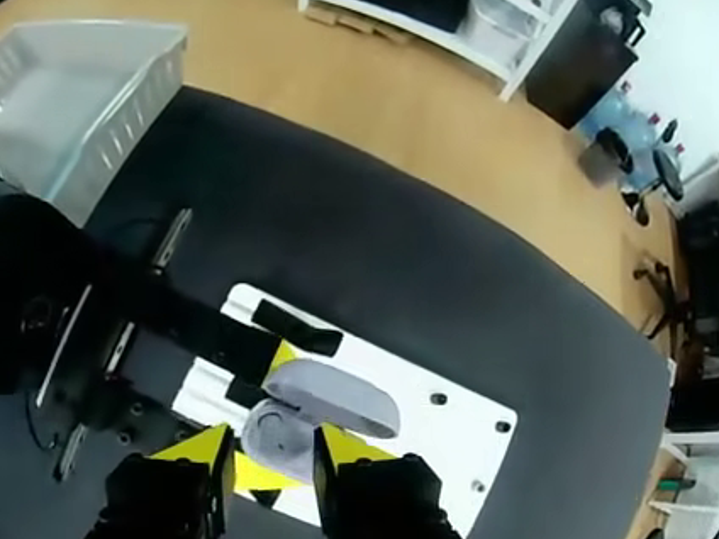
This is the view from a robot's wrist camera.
closer to viewer pixel (134, 200) vs pixel (200, 14)	Pixel (134, 200)
depth of pixel (336, 263)	13 inches
pixel (331, 246) z-depth	13 inches
depth to pixel (95, 21)	10 inches
